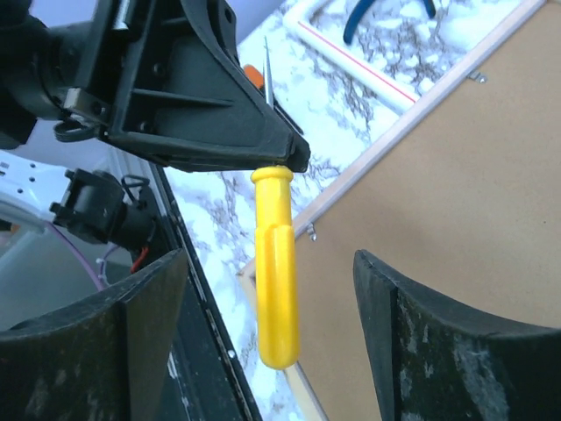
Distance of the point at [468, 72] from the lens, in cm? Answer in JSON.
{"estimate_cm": 33.6}
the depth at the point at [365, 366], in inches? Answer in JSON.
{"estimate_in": 11.9}
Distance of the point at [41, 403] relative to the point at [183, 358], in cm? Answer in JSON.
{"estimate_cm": 39.4}
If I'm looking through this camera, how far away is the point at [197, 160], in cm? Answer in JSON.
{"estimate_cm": 17.2}
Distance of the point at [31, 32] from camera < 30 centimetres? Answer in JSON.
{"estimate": true}
